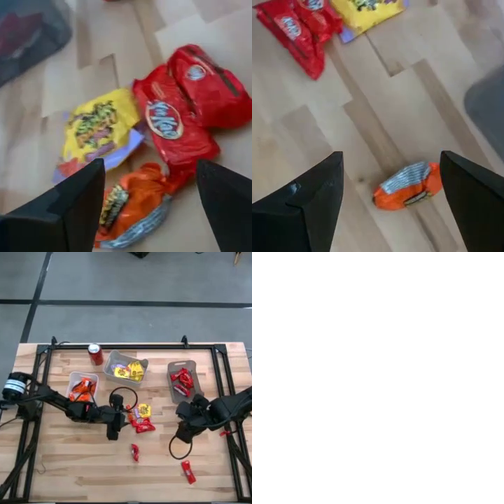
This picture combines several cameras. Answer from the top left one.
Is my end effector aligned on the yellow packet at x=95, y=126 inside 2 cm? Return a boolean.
false
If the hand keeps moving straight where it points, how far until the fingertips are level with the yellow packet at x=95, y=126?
I'd say 6.7 cm.
